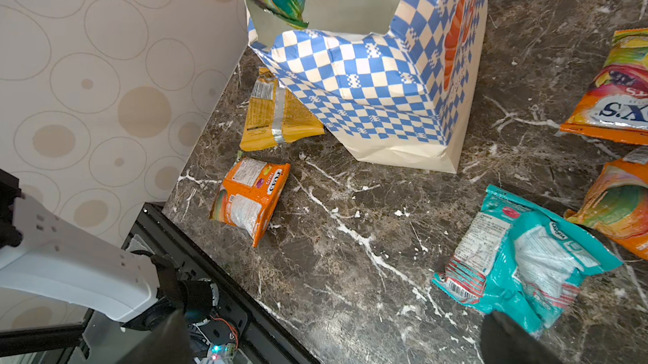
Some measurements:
Input: Break down the path from the hand to the checkered paper bag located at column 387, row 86 into its three gripper-frame parts.
1. 4.0 centimeters to the right / 2.7 centimeters down / 18.3 centimeters forward 2. 4.0 centimeters to the right / 2.7 centimeters up / 18.3 centimeters forward 3. 4.0 centimeters to the left / 2.7 centimeters down / 18.3 centimeters forward 4. 4.0 centimeters to the left / 2.7 centimeters up / 18.3 centimeters forward
Output: 2
Input: How far are you from the orange packet located at column 246, row 199? Measure from the fingertips.
1. 148.8 centimeters 2. 81.1 centimeters 3. 44.2 centimeters
Output: 3
Input: How far left/right must the TCP travel to sit in line with the slippery teal packet located at column 522, row 262?
1. 19.2 centimeters to the left 2. 19.2 centimeters to the right
Output: 2
